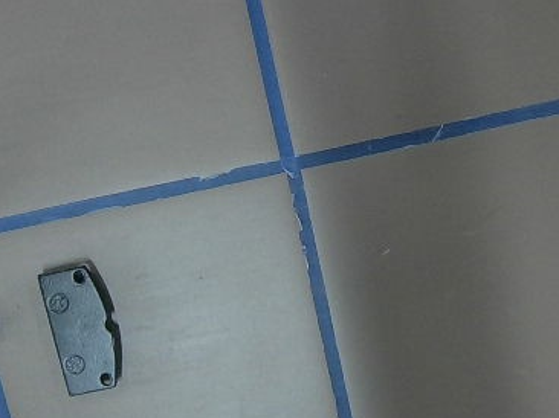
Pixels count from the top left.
The camera depth at the surface at (127, 99) is 49 cm.
The range from the camera to the surface at (481, 170) is 48 cm.
In camera coordinates, the surface at (193, 401) has a depth of 51 cm.
The distance between the lens and the surface at (19, 96) is 49 cm.
The Euclidean distance from the surface at (353, 348) to the surface at (194, 112) measures 20 cm.
